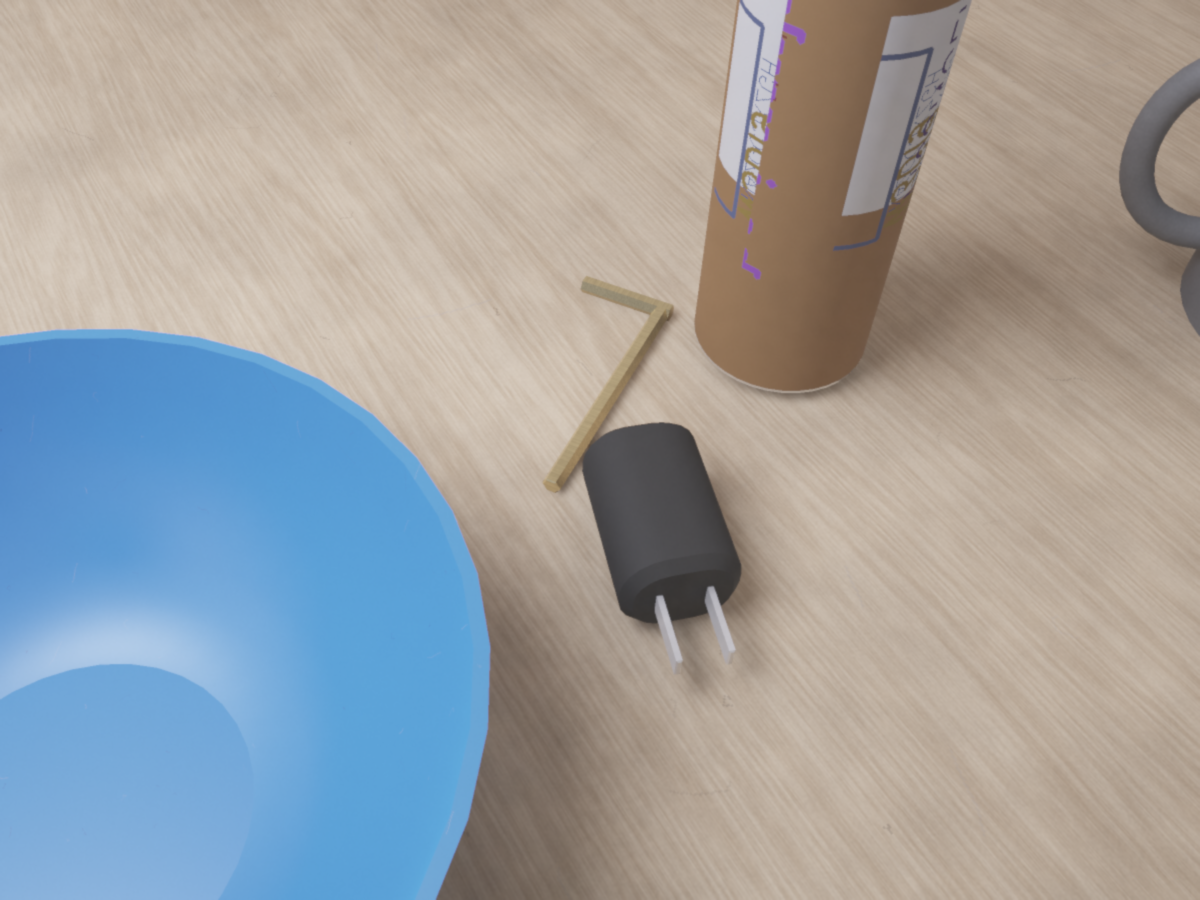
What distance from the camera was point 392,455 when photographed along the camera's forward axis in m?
0.225

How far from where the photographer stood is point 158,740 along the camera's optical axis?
0.799 ft

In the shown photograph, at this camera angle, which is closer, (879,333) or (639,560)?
(639,560)

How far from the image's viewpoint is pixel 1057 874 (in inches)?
9.23

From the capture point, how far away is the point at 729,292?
0.301m

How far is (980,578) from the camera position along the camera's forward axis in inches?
11.15

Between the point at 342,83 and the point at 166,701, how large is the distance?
26.7 cm

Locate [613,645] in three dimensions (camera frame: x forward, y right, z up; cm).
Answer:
(26.7, 0.3, -4.8)

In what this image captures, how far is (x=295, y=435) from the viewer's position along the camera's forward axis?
9.65 inches

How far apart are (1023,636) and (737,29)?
16.5 cm

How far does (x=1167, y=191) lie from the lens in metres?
0.394

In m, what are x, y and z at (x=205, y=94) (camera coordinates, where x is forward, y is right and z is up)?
(0.416, -0.152, 0.137)

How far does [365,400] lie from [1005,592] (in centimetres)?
18.5

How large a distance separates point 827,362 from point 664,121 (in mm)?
149

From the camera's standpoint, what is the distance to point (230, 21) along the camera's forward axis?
0.451 m

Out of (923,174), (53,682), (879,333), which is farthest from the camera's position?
(923,174)

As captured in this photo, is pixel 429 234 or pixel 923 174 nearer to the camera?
pixel 429 234
